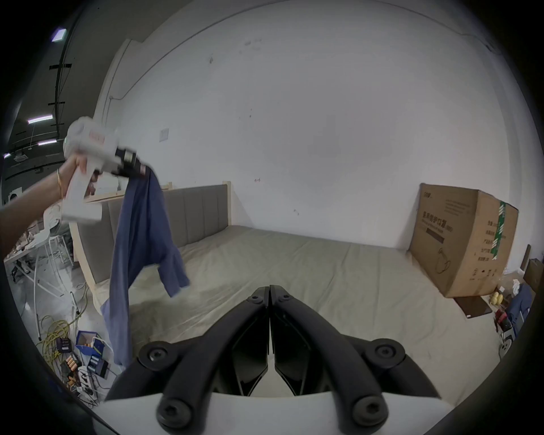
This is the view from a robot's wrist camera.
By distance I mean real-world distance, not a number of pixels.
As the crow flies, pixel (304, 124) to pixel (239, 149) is 571 mm.
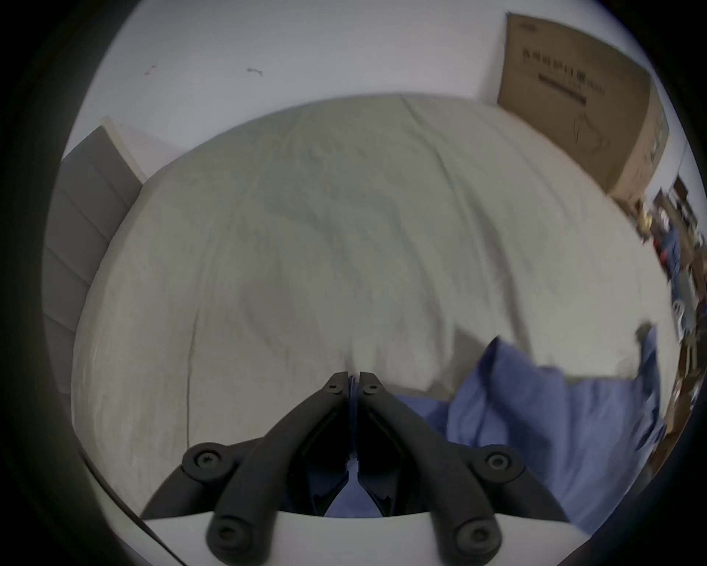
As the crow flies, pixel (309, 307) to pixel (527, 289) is 200 mm.
